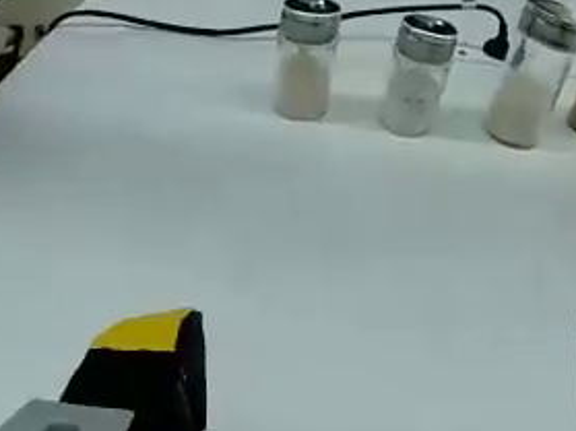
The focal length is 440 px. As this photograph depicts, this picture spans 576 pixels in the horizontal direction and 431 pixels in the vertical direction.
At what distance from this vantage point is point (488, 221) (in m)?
0.270

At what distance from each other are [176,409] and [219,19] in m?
0.454

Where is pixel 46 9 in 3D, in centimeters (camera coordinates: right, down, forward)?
(-157.3, -111.6, 216.9)

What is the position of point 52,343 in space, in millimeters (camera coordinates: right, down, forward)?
(-127, 72, 199)

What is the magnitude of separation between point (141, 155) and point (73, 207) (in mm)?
65

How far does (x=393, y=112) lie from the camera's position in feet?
1.054

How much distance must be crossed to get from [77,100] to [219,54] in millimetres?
147

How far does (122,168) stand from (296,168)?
0.402 ft

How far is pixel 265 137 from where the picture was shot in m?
0.319

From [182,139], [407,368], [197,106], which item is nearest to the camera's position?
[407,368]

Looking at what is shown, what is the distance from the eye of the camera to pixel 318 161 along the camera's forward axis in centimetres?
30.4

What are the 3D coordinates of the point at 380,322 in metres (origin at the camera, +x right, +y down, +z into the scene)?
(0.046, 0.057, 0.221)

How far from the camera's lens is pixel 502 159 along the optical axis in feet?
1.034

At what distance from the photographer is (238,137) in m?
0.317

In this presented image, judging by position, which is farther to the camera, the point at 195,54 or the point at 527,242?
the point at 195,54

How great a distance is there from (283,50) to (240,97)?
0.068 metres

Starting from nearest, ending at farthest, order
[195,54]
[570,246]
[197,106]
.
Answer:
[570,246], [197,106], [195,54]

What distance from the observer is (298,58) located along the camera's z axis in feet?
0.974

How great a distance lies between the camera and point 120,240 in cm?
24.8

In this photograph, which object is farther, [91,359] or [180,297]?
[180,297]

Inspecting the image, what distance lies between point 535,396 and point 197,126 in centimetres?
28.7

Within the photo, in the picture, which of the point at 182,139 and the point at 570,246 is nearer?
the point at 570,246

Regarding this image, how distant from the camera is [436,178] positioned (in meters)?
0.298
